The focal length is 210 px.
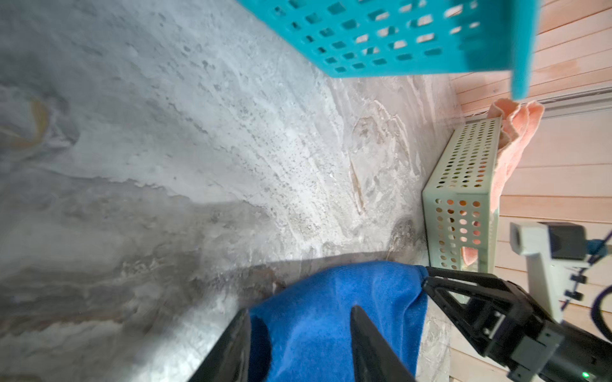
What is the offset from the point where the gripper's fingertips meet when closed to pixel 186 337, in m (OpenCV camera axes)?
(-0.051, 0.009, 0.003)

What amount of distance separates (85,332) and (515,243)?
0.347 m

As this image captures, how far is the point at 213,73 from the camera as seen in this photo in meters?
0.102

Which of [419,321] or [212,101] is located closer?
[212,101]

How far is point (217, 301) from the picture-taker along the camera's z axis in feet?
0.351

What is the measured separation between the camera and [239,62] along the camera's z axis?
111mm

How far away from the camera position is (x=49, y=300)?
0.222 feet

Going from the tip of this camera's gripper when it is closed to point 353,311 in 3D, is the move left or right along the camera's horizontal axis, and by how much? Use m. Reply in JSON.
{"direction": "right", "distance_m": 0.023}

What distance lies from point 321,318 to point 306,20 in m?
0.158

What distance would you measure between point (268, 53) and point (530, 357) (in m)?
0.326

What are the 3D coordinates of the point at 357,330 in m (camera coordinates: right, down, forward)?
(0.021, 0.046, 0.079)

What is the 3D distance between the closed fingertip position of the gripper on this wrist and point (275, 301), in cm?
2.9

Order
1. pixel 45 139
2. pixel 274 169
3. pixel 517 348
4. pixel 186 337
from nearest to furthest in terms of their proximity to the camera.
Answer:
pixel 45 139 → pixel 186 337 → pixel 274 169 → pixel 517 348

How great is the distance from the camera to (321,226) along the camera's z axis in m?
0.164

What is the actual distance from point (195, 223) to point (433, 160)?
413mm

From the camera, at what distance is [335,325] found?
0.496ft

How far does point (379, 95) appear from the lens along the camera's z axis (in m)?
0.226

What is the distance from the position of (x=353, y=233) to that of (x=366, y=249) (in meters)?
0.030

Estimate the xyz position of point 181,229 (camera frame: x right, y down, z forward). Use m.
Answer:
(-0.052, 0.013, 0.094)

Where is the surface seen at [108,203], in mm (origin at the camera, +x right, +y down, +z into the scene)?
(-69, 2, 77)

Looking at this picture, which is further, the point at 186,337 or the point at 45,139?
the point at 186,337

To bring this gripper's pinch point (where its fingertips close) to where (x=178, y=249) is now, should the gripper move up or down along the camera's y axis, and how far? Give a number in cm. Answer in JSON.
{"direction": "up", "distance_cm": 2.9}

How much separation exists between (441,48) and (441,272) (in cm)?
27.0

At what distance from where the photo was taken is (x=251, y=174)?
0.389 feet

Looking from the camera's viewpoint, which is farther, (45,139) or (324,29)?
(324,29)

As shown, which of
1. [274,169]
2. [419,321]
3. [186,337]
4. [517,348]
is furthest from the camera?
[419,321]

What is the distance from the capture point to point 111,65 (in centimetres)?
7.6
